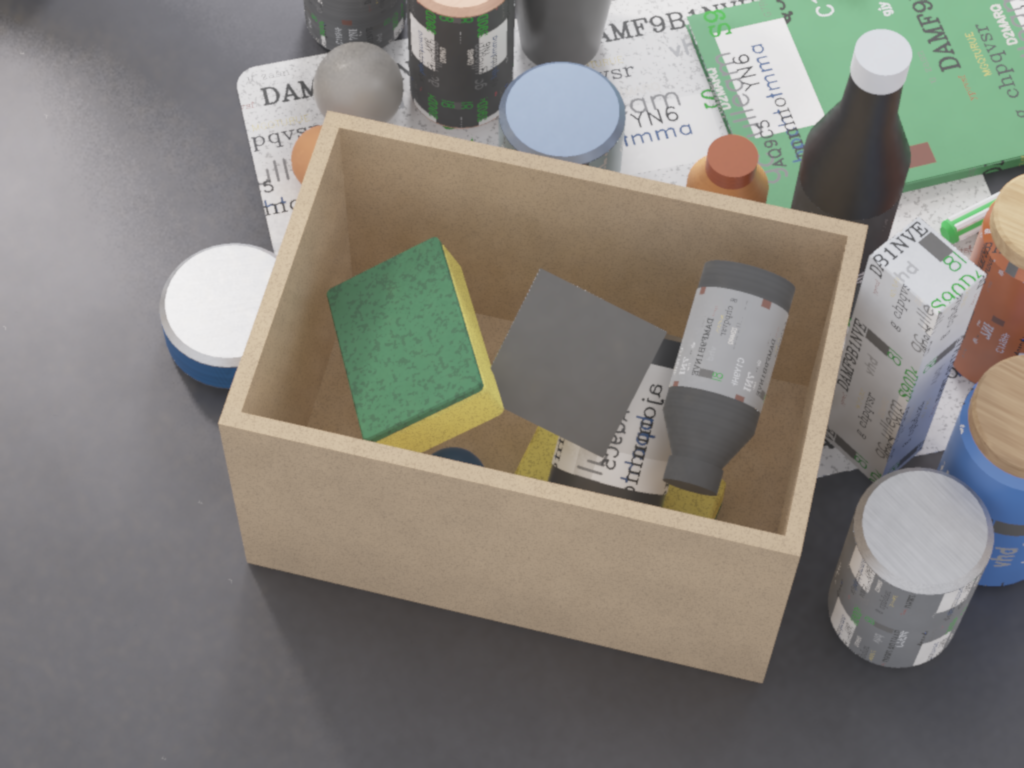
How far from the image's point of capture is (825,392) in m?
1.189

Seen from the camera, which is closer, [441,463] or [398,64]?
[441,463]

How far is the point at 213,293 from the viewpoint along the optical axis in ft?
4.490

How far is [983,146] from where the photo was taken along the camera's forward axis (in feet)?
4.783

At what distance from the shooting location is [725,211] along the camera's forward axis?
124.3 centimetres

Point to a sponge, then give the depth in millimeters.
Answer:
(413, 350), 1226 millimeters

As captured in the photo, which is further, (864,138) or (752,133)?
(752,133)

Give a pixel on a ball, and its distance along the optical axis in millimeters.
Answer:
[359,82], 1422 millimeters

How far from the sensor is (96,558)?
1324 mm

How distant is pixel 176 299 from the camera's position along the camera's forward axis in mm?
1366

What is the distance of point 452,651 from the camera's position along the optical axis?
4.266 feet

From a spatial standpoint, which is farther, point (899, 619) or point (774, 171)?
point (774, 171)

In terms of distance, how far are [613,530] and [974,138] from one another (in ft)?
1.448

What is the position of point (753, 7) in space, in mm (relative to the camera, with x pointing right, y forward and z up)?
(157, 1508, 245)

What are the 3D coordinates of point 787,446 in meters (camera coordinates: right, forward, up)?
(0.162, 1.361, -0.037)

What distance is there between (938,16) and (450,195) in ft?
1.312

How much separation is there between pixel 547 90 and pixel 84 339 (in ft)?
1.037

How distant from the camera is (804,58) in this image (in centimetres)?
148.9

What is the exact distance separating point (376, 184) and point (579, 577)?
25.4 centimetres
